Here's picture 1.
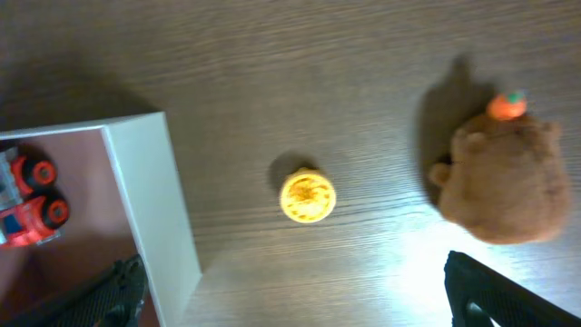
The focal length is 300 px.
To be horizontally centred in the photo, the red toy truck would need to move right.
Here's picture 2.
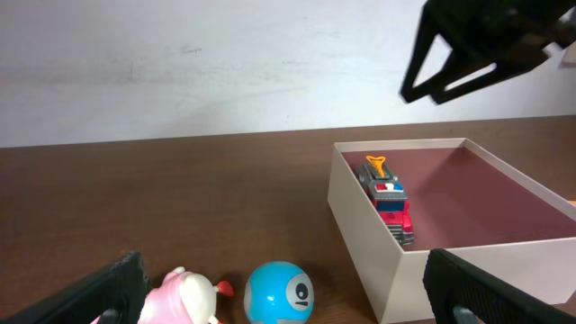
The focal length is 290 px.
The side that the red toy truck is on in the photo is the right.
